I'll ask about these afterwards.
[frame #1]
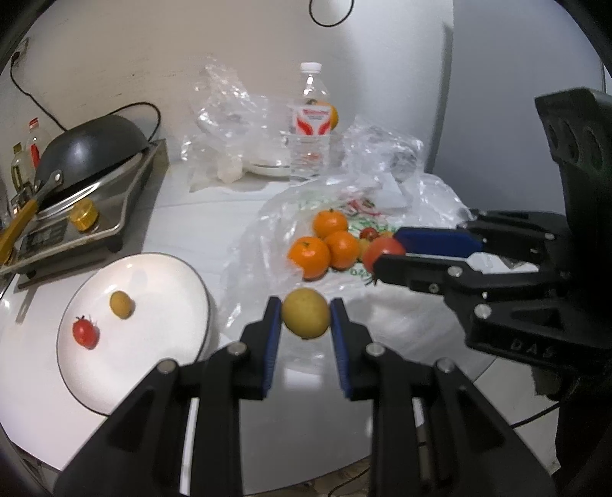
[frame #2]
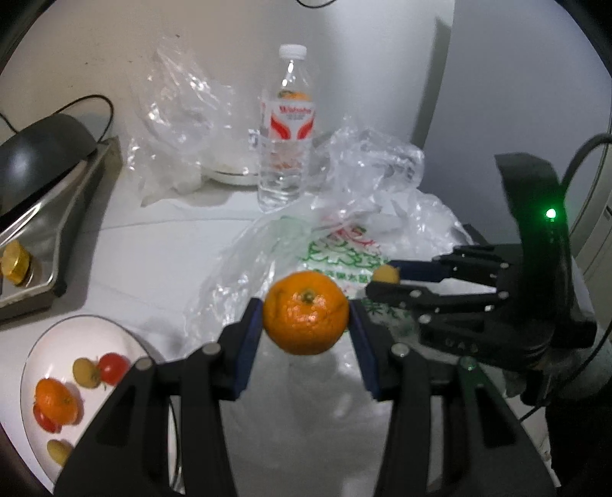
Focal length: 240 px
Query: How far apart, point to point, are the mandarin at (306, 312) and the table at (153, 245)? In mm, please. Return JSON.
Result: {"answer_mm": 238}
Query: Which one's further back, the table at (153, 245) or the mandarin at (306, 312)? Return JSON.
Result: {"answer": "table"}
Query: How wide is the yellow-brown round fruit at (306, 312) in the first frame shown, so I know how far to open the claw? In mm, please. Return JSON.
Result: {"answer_mm": 23}
